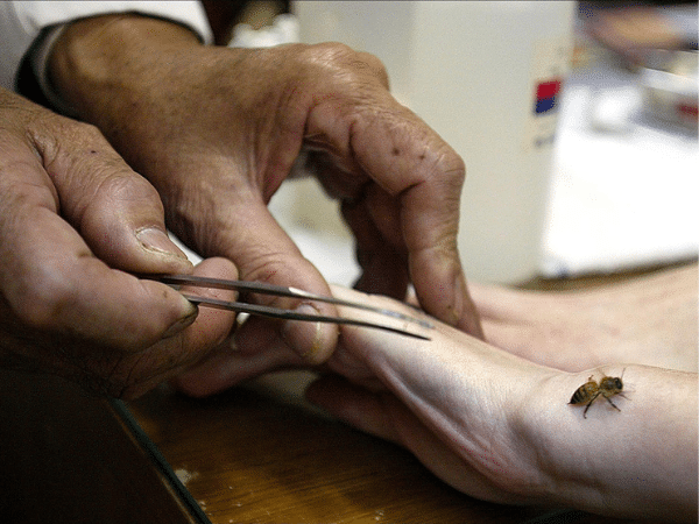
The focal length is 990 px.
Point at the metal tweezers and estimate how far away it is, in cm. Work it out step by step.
Position in the image: (286, 294)
Opposite edges: (146, 277), (432, 326)
Apparent span = sqrt((432 - 146)^2 + (326 - 277)^2) = 290 px
Actual span ≈ 8.5 cm
Distance from the camera = focal length * actual span / apparent span = 990 * 8.5 / 290 = 29.0 cm
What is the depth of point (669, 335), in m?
0.398
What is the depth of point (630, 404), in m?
0.289
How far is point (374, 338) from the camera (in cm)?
34.3
